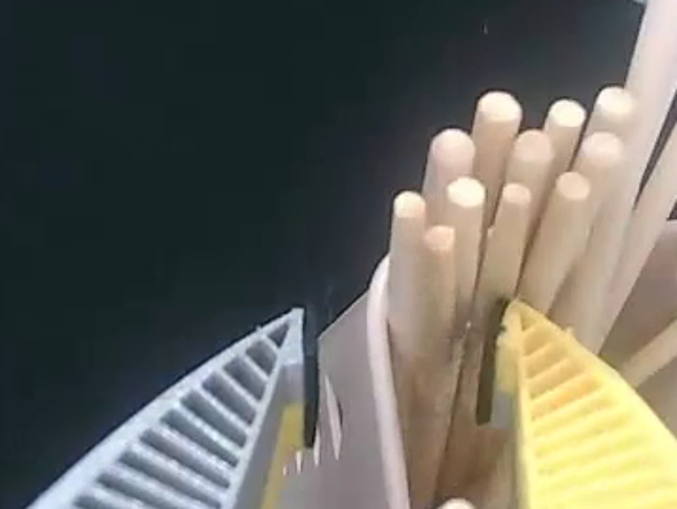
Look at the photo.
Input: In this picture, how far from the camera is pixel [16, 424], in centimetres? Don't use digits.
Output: Twenty-six centimetres.
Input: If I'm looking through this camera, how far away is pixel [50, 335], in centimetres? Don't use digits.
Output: Twenty-seven centimetres.
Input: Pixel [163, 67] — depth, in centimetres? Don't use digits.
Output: Thirty centimetres.
